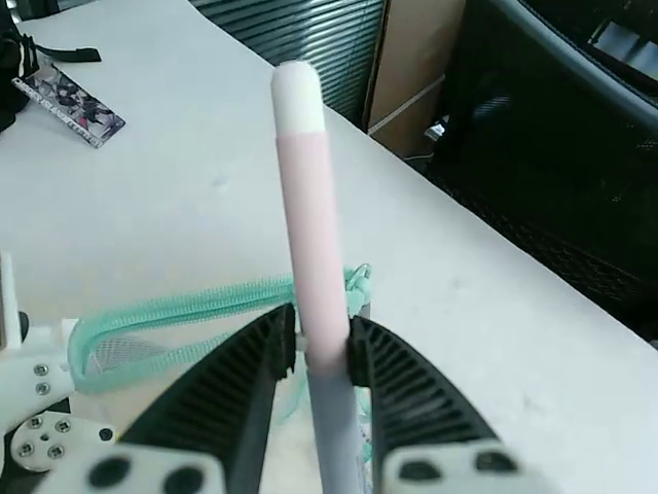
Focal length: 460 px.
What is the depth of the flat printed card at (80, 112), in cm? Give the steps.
Physical span ≈ 10.9 cm
Edges: (34, 74), (110, 137)
Apparent span = √((110 - 34)² + (137 - 74)²) = 99 px
Distance = focal length · physical span / apparent span = 460 · 10.9 / 99 = 50.6 cm
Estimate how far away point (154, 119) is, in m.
0.56
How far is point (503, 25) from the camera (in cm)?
50.1
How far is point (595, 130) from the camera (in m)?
0.49
